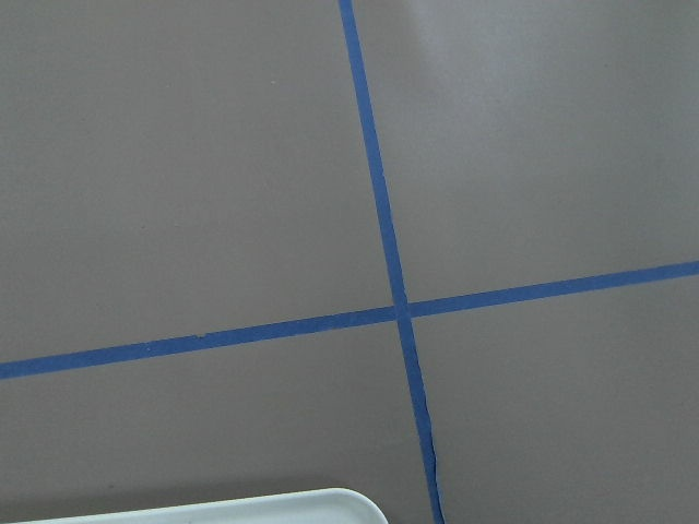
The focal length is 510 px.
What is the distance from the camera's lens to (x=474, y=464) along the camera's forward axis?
326 millimetres

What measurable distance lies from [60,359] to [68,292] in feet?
0.14

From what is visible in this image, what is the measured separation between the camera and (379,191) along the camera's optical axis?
1.201 feet

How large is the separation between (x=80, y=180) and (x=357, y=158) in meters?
0.19

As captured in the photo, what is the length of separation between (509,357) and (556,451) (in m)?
0.07

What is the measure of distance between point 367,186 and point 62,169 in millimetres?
211

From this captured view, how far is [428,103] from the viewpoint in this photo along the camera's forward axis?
388mm

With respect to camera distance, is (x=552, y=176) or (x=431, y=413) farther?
(x=552, y=176)

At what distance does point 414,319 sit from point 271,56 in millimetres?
224

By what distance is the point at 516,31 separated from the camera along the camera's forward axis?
0.41 metres

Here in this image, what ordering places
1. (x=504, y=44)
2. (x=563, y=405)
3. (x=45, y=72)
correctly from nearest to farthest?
(x=563, y=405), (x=45, y=72), (x=504, y=44)

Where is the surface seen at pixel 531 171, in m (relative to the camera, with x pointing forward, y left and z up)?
(0.382, -0.136, 0.070)

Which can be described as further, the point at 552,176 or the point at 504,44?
the point at 504,44

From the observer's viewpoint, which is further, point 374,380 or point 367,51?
point 367,51

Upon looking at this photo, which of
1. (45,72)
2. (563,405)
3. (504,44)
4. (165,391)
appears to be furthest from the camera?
(504,44)

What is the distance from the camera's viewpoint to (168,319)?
0.33 meters

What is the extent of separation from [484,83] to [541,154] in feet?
0.23

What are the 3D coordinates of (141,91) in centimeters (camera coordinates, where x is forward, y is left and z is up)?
(36.7, 15.1, 12.6)

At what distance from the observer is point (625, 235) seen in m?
0.38

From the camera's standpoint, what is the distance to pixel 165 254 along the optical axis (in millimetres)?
340

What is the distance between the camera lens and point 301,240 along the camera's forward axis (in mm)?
352

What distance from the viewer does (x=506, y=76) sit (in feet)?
1.31

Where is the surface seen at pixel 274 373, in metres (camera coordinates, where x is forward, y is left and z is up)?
(0.328, 0.049, -0.070)
